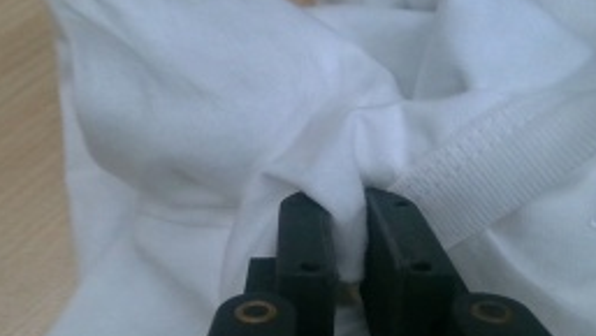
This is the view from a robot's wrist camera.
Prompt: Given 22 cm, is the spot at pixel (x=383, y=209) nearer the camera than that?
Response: Yes

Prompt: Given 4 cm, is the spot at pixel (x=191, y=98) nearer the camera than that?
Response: No

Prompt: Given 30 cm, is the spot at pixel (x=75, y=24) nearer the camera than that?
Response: Yes

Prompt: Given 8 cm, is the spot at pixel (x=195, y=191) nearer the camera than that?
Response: No

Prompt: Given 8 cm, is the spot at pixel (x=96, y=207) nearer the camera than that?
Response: No

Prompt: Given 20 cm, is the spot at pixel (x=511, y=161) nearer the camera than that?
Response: Yes

